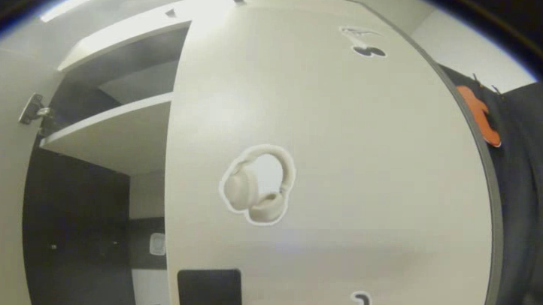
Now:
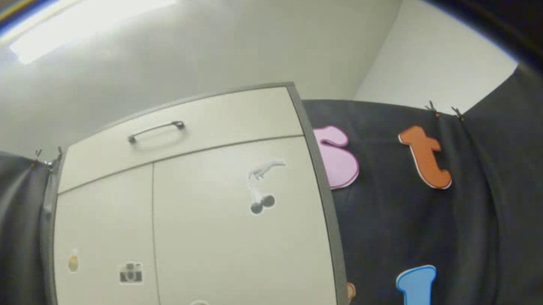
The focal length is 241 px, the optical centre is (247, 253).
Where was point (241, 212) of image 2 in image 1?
[341, 48]
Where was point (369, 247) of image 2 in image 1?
hidden
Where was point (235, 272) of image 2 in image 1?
[344, 110]
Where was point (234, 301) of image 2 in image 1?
[345, 159]
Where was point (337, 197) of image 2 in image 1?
hidden
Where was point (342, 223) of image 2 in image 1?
hidden
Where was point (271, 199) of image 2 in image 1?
[381, 48]
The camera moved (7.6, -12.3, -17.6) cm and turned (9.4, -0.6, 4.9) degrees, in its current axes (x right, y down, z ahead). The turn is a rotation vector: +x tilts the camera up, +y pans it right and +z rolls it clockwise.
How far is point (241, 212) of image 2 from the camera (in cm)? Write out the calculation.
Match in image 1: (341, 48)
Lens distortion: too large to triangulate
Estimated depth ≈ 32.9 cm
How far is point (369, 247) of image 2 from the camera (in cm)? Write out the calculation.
Match in image 1: hidden, so can't triangulate
Estimated depth ≈ 57.9 cm
